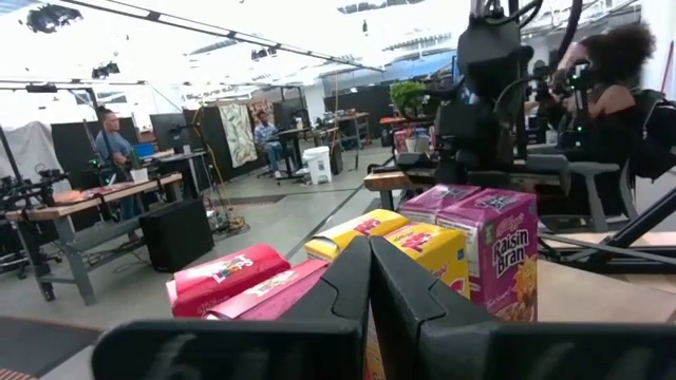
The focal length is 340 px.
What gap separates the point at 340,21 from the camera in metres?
5.361

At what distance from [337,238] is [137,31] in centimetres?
584.9

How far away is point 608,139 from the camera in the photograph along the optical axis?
1.669 m

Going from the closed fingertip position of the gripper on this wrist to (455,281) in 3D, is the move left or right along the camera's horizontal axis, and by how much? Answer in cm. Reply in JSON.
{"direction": "right", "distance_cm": 6.7}

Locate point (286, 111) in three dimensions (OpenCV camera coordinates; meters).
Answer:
(-0.902, -1.379, 5.782)

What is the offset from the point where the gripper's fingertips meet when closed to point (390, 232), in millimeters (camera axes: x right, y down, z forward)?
(24, 8, 124)

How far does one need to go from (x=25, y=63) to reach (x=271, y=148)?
3.292 meters

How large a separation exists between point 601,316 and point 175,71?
19.568ft

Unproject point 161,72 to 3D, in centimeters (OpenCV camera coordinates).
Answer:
(-268.4, -180.9, 508.6)

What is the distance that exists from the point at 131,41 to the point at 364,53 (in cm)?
340.1

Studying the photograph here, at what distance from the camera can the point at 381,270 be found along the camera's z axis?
0.272 feet

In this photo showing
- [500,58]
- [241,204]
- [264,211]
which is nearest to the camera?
[500,58]

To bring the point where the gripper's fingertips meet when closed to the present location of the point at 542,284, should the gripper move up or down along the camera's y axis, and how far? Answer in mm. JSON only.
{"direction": "down", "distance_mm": 78}

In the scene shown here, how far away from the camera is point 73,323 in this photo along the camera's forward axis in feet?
8.072

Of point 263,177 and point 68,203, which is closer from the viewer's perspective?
point 68,203

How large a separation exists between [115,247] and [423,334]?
4.192 m

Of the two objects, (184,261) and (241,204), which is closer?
(184,261)

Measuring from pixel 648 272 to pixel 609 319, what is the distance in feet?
1.380

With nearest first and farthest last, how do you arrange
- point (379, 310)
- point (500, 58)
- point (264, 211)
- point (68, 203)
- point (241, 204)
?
point (379, 310) → point (500, 58) → point (68, 203) → point (264, 211) → point (241, 204)

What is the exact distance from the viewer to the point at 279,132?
18.779 ft

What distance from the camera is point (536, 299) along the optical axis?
0.290 metres

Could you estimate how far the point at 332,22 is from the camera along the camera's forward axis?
5.378 metres

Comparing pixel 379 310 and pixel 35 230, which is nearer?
pixel 379 310

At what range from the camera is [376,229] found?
0.239m

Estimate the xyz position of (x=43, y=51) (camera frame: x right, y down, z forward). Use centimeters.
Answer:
(-363.3, -173.9, 414.9)

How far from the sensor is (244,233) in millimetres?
3745

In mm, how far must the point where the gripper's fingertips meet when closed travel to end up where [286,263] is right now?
127
